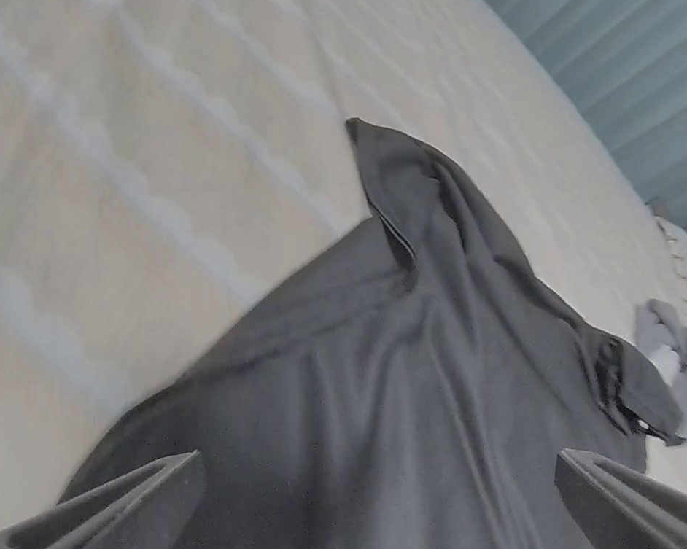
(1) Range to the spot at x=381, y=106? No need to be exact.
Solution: roughly 12 inches
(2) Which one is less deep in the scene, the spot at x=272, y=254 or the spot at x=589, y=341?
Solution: the spot at x=272, y=254
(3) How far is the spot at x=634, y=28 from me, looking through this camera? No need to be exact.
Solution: roughly 37 inches
